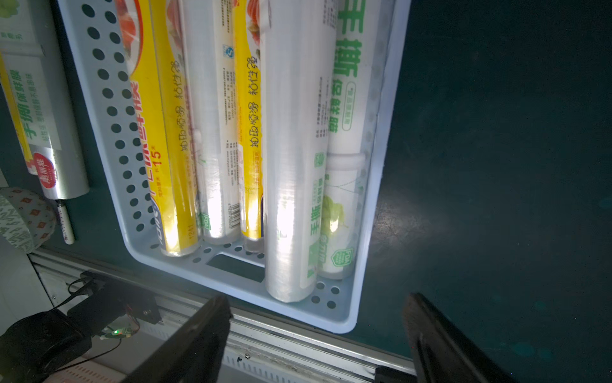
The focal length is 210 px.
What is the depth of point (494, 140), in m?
0.177
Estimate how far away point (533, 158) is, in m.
0.173
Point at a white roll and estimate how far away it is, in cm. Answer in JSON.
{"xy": [296, 24], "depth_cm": 11.6}
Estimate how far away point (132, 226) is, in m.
0.232
